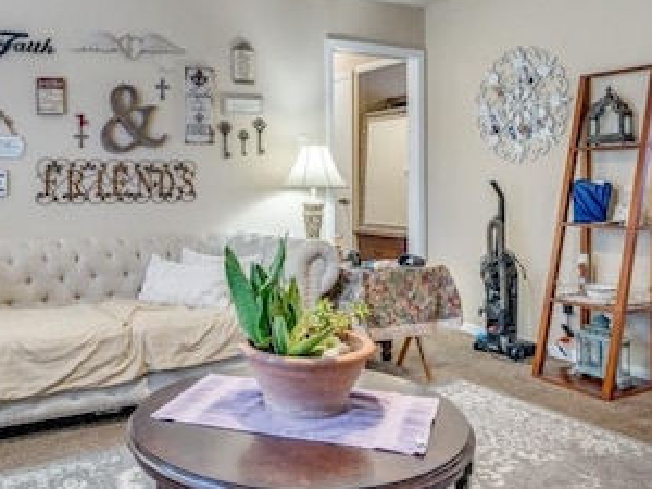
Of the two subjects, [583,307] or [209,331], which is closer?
[209,331]

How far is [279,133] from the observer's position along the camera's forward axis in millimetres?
4618

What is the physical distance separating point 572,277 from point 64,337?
3.14 metres

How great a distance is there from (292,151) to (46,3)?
6.26 ft

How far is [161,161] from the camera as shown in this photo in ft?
13.5

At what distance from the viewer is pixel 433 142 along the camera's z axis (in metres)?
5.30

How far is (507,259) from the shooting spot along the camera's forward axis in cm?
462

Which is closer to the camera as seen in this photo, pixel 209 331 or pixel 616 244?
pixel 209 331

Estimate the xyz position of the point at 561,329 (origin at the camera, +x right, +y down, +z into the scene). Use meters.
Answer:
(1.49, 0.52, 4.51)

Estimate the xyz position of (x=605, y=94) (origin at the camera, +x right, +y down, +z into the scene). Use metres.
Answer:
(1.65, -0.92, 4.10)

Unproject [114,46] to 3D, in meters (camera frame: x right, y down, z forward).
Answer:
(-1.31, -1.22, 3.86)

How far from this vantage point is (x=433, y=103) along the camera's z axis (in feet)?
17.4

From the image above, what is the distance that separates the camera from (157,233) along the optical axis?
4061 mm

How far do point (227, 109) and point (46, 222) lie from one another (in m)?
1.39

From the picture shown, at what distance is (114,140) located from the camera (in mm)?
3923

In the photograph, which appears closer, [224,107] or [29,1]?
[29,1]

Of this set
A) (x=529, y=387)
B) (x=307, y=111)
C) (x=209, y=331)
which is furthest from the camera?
(x=307, y=111)

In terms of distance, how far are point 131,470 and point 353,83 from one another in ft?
16.4

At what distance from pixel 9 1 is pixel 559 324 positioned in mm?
3946

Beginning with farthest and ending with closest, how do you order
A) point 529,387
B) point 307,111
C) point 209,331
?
point 307,111, point 529,387, point 209,331

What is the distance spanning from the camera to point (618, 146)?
3893 millimetres

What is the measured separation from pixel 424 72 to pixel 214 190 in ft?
6.88

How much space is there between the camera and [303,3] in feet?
15.2
